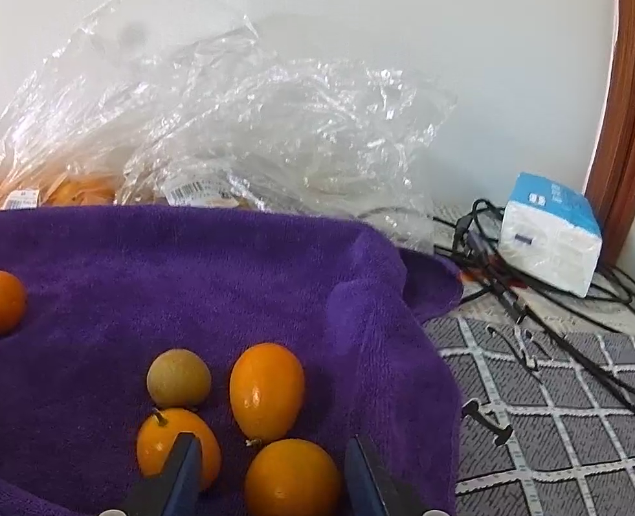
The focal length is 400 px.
How far off is the orange @ (292, 486) from whoever took this picture, in centimetres? about 10.5 centimeters
Compute the norm of the vector from the tan round fruit @ (177, 379) to the white-blue box @ (551, 242). In centimetres, please. about 28.9 centimeters
Determine whether the checked cloth @ (558, 420) is positioned farther from the camera than the white-blue box @ (551, 242). no
How far back from the lens is the surface at (64, 137), in centimetres? about 32.3 centimeters
From the surface at (511, 366), how far is the purple towel @ (137, 291), in centimetres? about 22.6 centimeters
Depth of the purple towel @ (137, 291) from the viewer, in centimetres? about 22.7 centimeters
